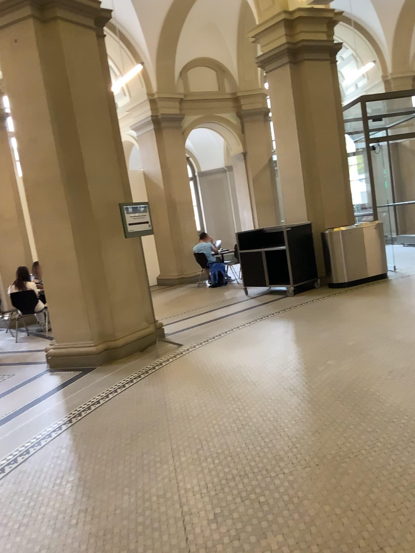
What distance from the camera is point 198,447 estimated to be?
3.02 metres

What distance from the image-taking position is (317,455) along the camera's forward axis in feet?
8.81

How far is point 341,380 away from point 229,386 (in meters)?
0.95

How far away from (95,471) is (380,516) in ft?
5.64

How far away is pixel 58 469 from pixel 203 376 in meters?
1.70

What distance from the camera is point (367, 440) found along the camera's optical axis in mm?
2764

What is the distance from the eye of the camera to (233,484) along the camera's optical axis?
255cm

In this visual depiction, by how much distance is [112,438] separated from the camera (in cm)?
335

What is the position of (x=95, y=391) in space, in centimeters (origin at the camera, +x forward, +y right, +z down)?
(439, -108, 110)

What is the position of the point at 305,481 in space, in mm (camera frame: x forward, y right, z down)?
(2457, 513, 1101)

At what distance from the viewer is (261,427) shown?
3.16m

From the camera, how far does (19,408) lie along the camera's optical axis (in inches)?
166

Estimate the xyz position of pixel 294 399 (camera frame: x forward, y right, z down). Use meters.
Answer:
(3.54, 0.66, 0.96)

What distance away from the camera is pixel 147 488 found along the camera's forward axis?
8.66ft

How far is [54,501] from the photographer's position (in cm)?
267
